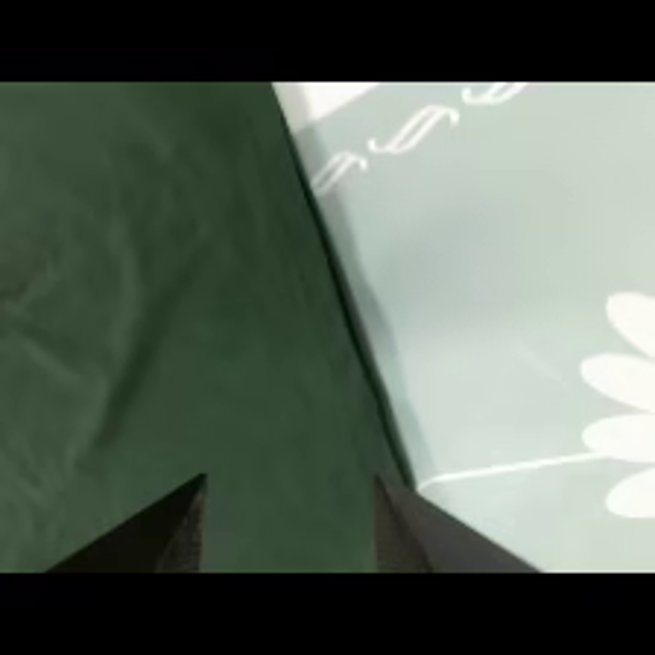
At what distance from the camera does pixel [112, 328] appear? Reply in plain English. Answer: Roughly 336mm from the viewpoint.
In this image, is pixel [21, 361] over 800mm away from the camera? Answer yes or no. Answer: No
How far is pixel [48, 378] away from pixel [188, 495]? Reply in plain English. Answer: It comes to 229mm.
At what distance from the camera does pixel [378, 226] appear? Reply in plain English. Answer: Around 239mm.
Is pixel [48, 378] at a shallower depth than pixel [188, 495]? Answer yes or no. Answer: No
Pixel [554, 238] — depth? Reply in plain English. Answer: Looks like 205mm.
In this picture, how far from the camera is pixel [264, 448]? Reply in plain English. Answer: The camera is 295mm from pixel [264, 448].
